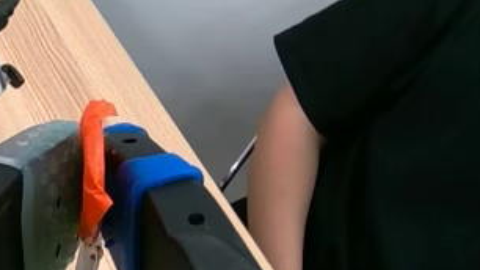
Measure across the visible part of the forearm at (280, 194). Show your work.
Real size ≈ 7.3 cm
Opposite edges: (249, 190), (310, 198)
Size in the image = sqrt((310 - 249)^2 + (198 - 190)^2) = 62 px
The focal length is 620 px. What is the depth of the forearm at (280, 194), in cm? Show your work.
Distance = focal length * real size / size in the image = 620 * 7.3 / 62 = 73.0 cm
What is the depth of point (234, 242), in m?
0.085
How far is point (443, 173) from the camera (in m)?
0.633
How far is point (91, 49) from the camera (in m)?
0.690
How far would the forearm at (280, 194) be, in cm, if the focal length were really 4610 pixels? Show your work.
Distance = focal length * real size / size in the image = 4610 * 7.3 / 62 = 542.8 cm
